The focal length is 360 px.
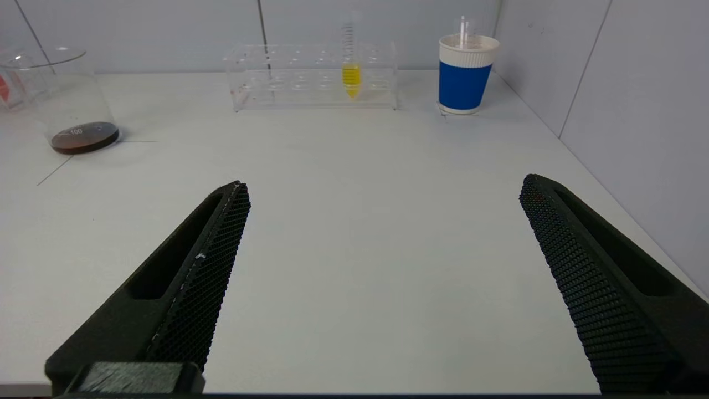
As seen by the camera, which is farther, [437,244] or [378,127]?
[378,127]

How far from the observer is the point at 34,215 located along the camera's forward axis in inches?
13.31

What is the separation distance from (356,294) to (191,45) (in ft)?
1.930

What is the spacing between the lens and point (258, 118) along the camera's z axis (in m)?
0.498

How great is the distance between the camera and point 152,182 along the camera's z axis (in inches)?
14.96

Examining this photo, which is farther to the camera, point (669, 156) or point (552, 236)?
point (669, 156)

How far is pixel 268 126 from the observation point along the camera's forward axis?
0.479m

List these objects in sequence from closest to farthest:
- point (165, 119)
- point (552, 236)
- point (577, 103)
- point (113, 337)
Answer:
point (113, 337)
point (552, 236)
point (577, 103)
point (165, 119)

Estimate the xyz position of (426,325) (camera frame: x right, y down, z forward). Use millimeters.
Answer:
(46, 81, 242)

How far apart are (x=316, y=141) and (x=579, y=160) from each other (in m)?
0.305

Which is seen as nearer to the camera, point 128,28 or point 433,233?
point 433,233

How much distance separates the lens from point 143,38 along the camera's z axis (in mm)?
628

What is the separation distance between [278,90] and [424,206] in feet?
1.038

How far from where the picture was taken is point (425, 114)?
0.503m

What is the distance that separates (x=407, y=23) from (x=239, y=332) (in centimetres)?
57.2

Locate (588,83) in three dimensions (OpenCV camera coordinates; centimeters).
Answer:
(24.9, -13.0, 38.5)

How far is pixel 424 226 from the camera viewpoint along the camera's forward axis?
32.0cm

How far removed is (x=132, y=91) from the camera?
0.591m

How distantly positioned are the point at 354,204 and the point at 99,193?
0.260m

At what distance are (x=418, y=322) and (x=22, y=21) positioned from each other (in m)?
0.813

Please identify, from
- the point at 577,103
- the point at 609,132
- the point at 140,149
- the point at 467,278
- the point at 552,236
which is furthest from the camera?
the point at 140,149

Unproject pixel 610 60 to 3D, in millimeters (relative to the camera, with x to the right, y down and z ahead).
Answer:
(248, -140, 350)

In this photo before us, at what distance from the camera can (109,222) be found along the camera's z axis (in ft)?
1.077
